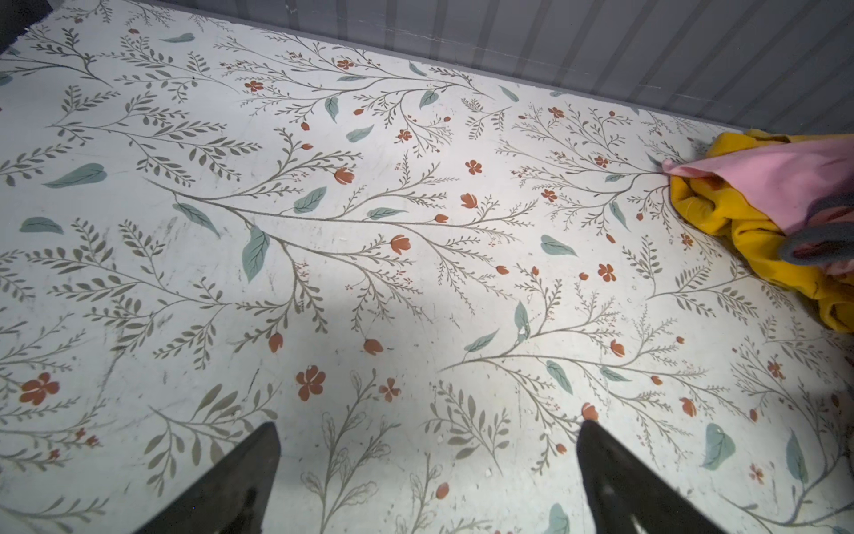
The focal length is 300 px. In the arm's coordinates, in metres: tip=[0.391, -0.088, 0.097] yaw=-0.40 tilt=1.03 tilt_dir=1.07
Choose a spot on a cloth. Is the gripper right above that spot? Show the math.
Cloth: pixel (710, 203)
Where the gripper would land: (399, 451)
Gap right in the picture ≈ 0.279 m
Gap up in the picture ≈ 0.184 m
Picture right, in the arm's axes = (cos(yaw), sin(yaw)) = (cos(-0.40), sin(-0.40)) = (0.921, -0.389)
Picture up, in the arm's axes = (-sin(yaw), cos(yaw)) = (0.389, 0.921)
Move = gap right * picture right + gap up * picture up = 0.279 * (0.921, -0.389) + 0.184 * (0.389, 0.921) = (0.329, 0.061) m
New position = tip + move = (0.391, -0.088) + (0.329, 0.061) = (0.720, -0.027) m
Length of the move = sqrt(0.329^2 + 0.061^2) = 0.335 m
Lined up (within 0.02 m)? 0.335 >= 0.02, so no
